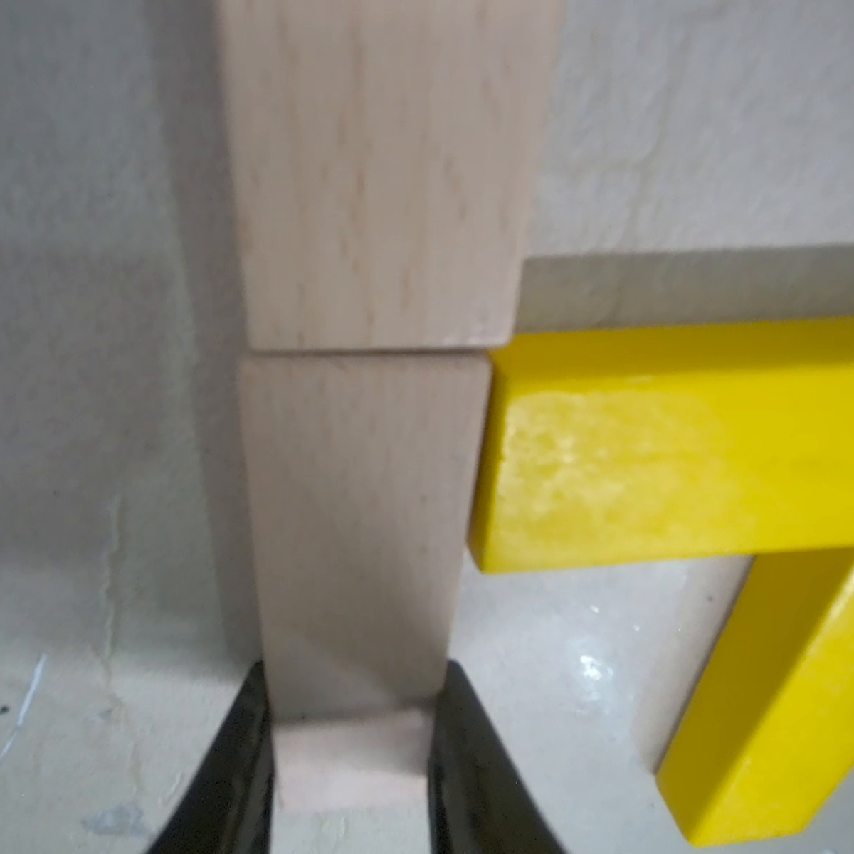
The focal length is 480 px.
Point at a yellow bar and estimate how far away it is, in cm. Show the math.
Position in the image: (798, 434)
Endpoints: (763, 323), (775, 551)
Span in pixels = √((775 − 763)² + (551 − 323)²) = 228 px
Real span ≈ 3.1 cm
Depth = focal length × real span / span in pixels = 480 × 3.1 / 228 = 6.5 cm
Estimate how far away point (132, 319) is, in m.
0.061
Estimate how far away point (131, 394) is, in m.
0.066
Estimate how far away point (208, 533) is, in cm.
7.8
